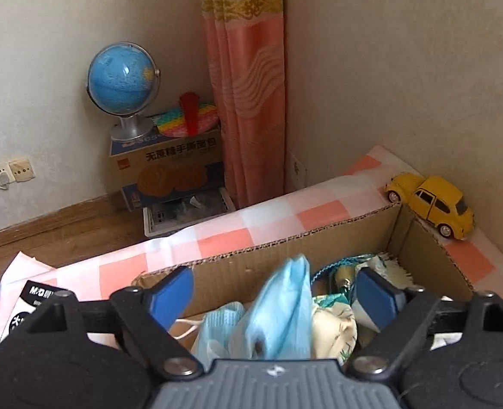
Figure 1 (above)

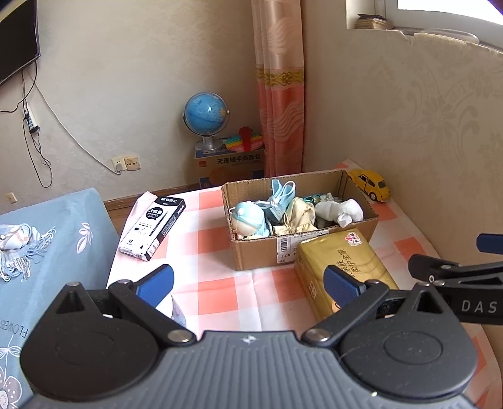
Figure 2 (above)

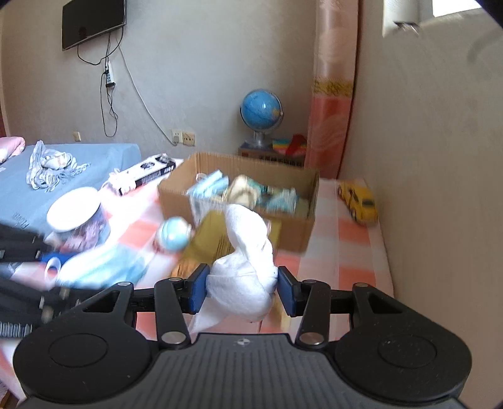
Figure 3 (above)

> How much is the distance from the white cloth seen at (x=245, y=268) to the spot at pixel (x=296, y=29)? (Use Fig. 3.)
124.8 centimetres.
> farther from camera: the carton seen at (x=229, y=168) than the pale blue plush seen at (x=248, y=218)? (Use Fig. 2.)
Yes.
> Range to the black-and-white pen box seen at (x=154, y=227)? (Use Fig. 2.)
40.4 centimetres.
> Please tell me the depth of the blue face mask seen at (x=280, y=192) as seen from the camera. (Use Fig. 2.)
34.8 centimetres.
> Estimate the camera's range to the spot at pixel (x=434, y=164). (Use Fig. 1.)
36.4 centimetres.
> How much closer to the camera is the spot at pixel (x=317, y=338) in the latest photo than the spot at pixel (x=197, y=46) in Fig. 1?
88.8 centimetres.
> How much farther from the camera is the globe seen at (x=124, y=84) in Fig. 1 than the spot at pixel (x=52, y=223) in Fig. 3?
49.7 centimetres.
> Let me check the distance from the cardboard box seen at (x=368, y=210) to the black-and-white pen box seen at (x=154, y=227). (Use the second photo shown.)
37.0 centimetres.
